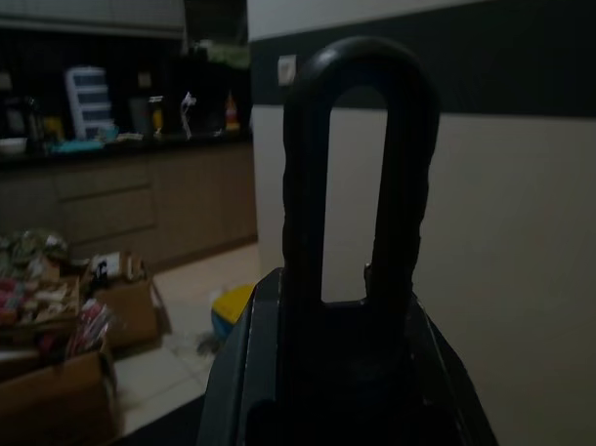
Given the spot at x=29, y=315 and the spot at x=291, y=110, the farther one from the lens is the spot at x=29, y=315.
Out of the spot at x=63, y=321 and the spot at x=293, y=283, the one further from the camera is the spot at x=63, y=321.
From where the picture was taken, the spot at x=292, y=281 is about 7.1 cm away.
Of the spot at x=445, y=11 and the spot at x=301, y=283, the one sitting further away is the spot at x=445, y=11.
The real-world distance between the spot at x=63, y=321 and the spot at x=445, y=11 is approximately 130.0 cm.
